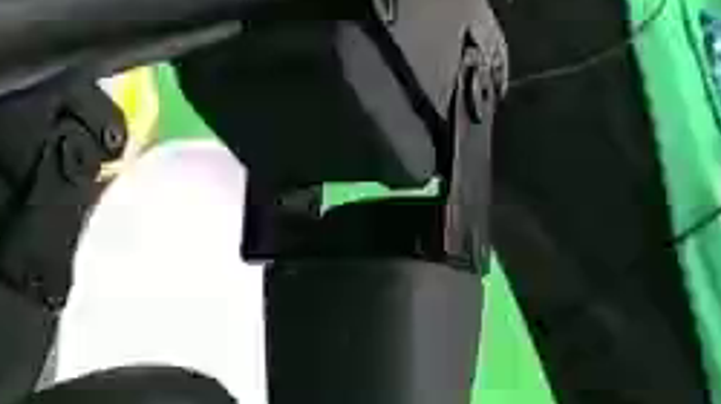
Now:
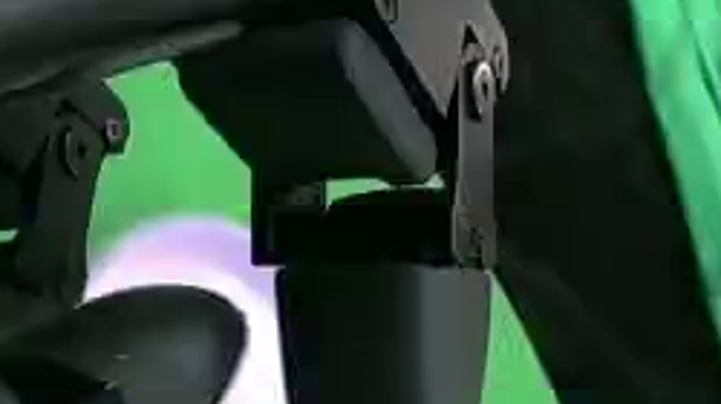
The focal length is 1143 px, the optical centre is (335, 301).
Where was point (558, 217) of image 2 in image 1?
[532, 157]
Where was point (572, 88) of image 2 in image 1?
[554, 28]
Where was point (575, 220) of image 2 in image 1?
[549, 160]
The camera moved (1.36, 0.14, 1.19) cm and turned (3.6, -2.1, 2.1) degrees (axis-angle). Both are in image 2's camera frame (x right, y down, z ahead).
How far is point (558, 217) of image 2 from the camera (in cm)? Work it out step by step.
Same point in image 1: (532, 157)
Lens distortion: small
With the camera's turn undone = (532, 157) rotated by (-3.6, 2.1, -2.1) degrees = (570, 221)
Shift in x = 570 − 558 = 12 px
Pixels from centre = 570 − 335 = 235 px
Depth = (focal length × move right − pixels from centre × move ahead) / shift = (1143 × 1.36 − 235 × 1.19) / 12 = (1554.48 − 279.65) / 12 = 1274.83 / 12 = 106.2 cm
